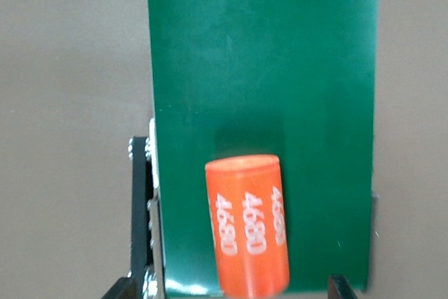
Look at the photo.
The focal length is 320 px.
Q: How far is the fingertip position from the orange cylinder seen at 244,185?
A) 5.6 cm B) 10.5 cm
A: A
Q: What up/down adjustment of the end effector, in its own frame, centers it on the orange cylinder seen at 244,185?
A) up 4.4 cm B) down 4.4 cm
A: A
